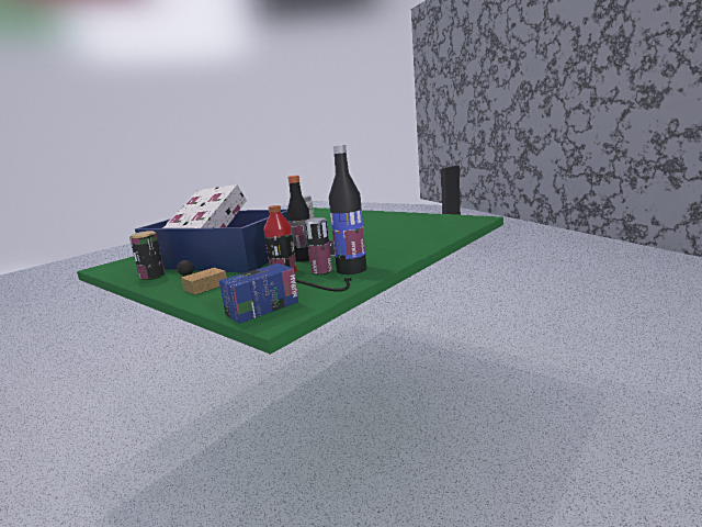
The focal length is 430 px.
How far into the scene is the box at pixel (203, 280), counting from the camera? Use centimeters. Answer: 102.5
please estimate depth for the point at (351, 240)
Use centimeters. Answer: 102.6
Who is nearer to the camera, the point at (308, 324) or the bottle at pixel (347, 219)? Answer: point at (308, 324)
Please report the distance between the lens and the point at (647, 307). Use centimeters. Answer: 231.2
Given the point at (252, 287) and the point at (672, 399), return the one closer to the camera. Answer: point at (252, 287)
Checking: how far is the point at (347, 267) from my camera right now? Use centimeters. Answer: 104.5
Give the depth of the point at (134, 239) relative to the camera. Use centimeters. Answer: 113.6
